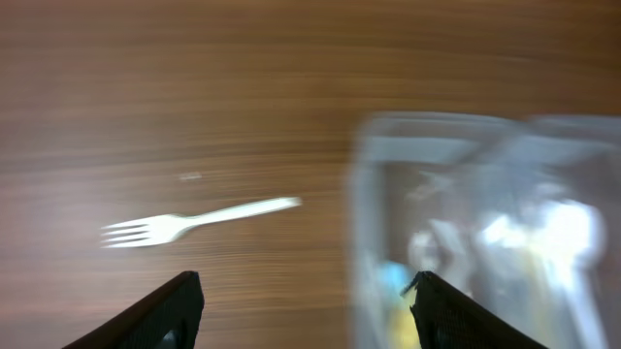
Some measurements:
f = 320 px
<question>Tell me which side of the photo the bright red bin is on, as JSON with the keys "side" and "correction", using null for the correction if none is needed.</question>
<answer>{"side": "right", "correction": "The bin is not bright red; it is a translucent, greyish colour."}</answer>
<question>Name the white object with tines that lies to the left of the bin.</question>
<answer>It is a fork.</answer>
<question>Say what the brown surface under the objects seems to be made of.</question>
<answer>It seems to be made of wood.</answer>
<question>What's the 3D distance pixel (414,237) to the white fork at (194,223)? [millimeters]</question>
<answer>219</answer>
